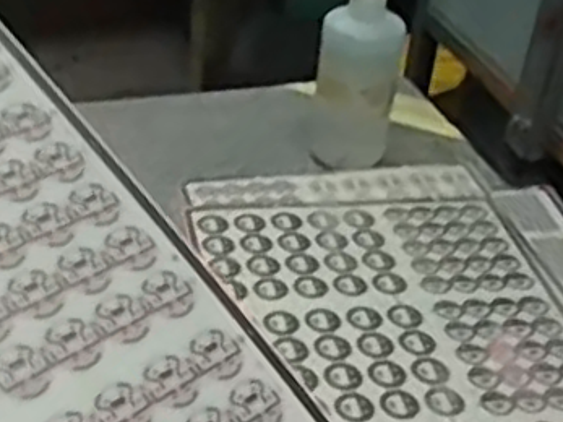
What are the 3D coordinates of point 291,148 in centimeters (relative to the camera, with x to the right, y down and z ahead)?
(0.8, -6.0, 96.6)

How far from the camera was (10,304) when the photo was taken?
1.088 feet

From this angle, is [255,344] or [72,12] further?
[72,12]

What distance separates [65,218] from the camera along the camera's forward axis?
36.5cm

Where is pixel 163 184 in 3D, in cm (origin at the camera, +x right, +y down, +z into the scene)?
(-11.1, -2.5, 92.4)

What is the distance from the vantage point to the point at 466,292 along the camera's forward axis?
2.373ft

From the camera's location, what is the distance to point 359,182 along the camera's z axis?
0.836 metres

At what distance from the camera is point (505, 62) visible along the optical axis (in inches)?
38.04

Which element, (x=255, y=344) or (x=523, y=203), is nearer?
(x=255, y=344)

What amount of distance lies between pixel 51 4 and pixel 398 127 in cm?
105.5

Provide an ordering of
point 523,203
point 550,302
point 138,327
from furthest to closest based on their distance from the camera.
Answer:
point 523,203
point 550,302
point 138,327

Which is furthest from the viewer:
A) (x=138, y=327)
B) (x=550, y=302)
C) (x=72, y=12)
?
(x=72, y=12)

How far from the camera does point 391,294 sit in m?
0.713

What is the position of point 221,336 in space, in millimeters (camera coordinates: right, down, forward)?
(-22, 46, 357)

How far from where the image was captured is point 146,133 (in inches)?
37.45

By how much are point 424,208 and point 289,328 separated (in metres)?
0.196

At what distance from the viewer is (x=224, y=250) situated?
2.425 ft

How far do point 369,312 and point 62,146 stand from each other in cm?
35.3

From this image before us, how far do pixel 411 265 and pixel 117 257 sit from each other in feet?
1.364

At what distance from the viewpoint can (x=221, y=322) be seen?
1.182ft

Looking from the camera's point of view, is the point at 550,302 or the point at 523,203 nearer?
the point at 550,302

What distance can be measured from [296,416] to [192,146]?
0.625 m

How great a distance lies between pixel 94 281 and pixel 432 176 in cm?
54.1
